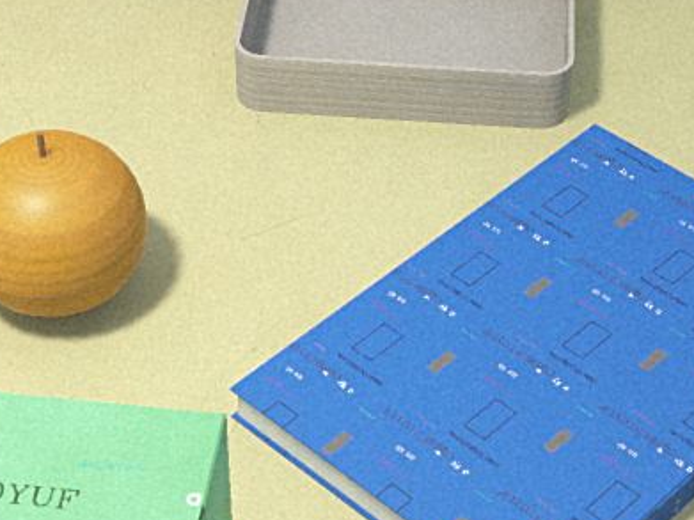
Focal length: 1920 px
Query: How long would a straight line from the tray at 407,23 to the book at 559,373 be?
Result: 22.1 centimeters
Query: Roughly how far is point 469,302 from point 148,494 in the actual scene?
Result: 18.8 centimeters
Query: Who is nearer to the camera, point 222,393 or the tray at 407,23?
Result: Point 222,393
Query: Work out whether point 196,421 or the book at 559,373 is the more distant one.
Result: The book at 559,373
Query: What distance separates point 80,137 from the camera?
Result: 67.6 centimeters
Query: As seen in the photo, which lies farther from the camera: point 148,494 or point 469,302?
Result: Point 469,302
Query: What depth would a depth sensor at the camera report for point 181,244?
Result: 72.1 centimeters
